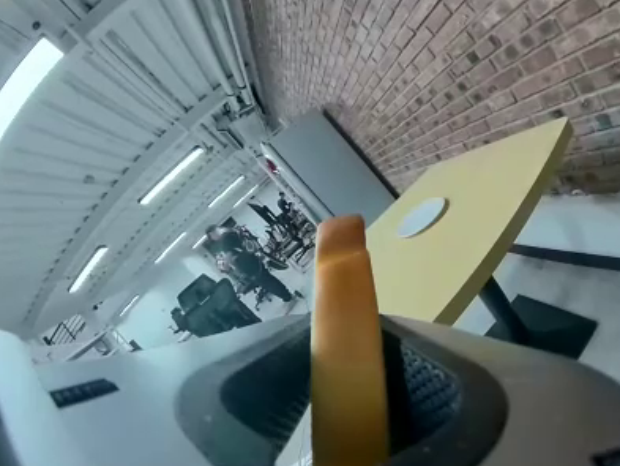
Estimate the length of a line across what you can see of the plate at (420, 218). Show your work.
True span ≈ 14.3 cm
Edge pixels: (404, 235), (442, 197)
Apparent span = sqrt((442 - 404)^2 + (235 - 197)^2) = 54 px
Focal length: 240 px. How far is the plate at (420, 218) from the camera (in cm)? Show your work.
Distance from the camera = focal length * true span / apparent span = 240 * 14.3 / 54 = 63.6 cm
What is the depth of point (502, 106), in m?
0.734
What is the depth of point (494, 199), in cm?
43.0
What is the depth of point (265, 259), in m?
3.510
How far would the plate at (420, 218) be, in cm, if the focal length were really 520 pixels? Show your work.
Distance from the camera = focal length * true span / apparent span = 520 * 14.3 / 54 = 137.7 cm
